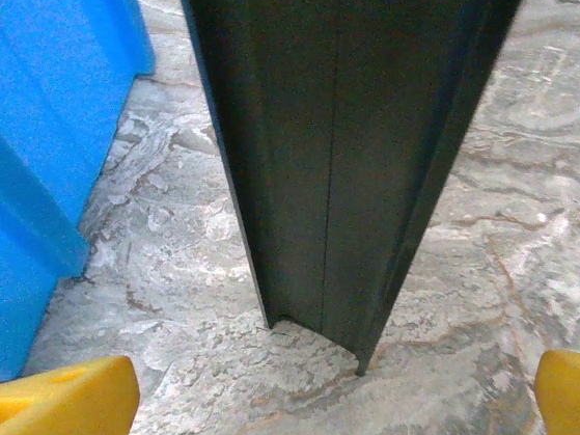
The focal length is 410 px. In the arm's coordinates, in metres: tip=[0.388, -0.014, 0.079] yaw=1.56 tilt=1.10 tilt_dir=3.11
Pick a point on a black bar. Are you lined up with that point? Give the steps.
Black bar: at (342, 147)
Going straight down, the gripper lands at: (332, 428)
Gap right in the image ≈ 0.000 m
Gap up in the image ≈ 0.026 m
Image right, in the arm's axes = (cos(yaw), sin(yaw)) = (cos(1.56), sin(1.56)) = (0.011, 1.000)
Image up, in the arm's axes = (-sin(yaw), cos(yaw)) = (-1.000, 0.011)
Move = gap right × image right + gap up × image up = 0.000 × (0.011, 1.000) + 0.026 × (-1.000, 0.011) = (-0.026, 0.000) m
Target = tip + move = (0.388, -0.014) + (-0.026, 0.000) = (0.362, -0.014) m
Length of the move = √((-0.026)² + 0.000²) = 0.026 m
Lined up (within 0.02 m)? 0.026 ≥ 0.02, so no
